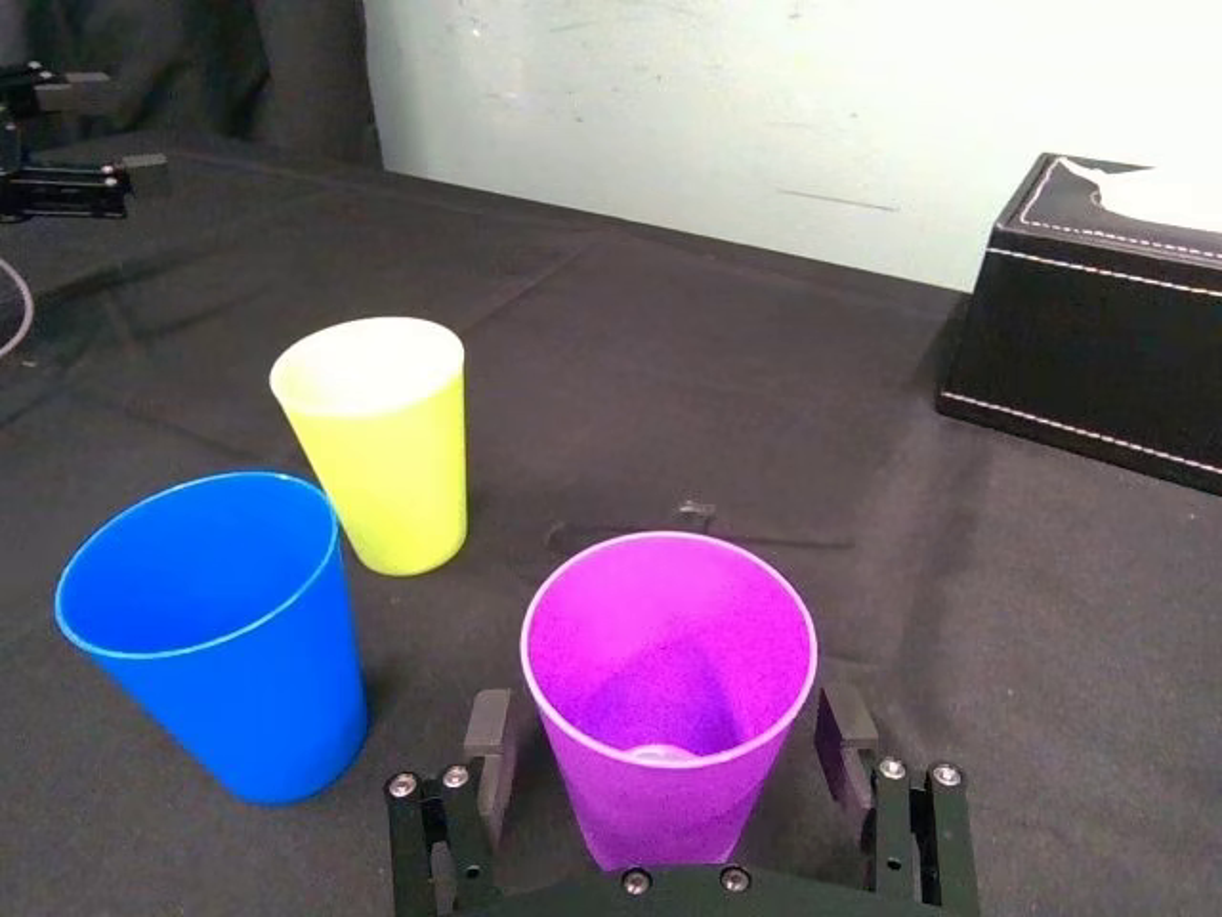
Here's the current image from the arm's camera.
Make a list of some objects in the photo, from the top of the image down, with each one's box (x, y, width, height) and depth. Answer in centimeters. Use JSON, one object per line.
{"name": "black leather tissue box", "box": [938, 155, 284, 338], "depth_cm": 31.4}
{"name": "yellow plastic cup", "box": [269, 317, 197, 258], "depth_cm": 23.5}
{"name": "blue plastic cup", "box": [55, 472, 312, 332], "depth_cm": 22.4}
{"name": "purple plastic cup", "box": [521, 531, 296, 338], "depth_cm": 21.4}

